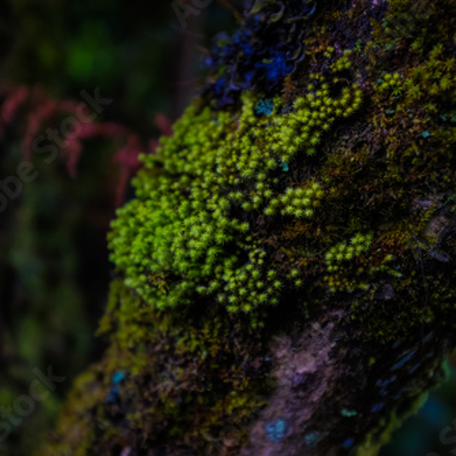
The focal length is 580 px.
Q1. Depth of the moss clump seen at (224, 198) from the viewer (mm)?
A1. 201 mm

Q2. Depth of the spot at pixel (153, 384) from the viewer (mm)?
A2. 222 mm

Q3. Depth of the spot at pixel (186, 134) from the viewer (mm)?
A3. 226 mm

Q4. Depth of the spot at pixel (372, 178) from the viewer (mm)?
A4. 188 mm

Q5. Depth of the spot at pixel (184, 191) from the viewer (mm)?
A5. 215 mm

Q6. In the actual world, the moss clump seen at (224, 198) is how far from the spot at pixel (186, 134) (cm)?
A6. 3.9 cm

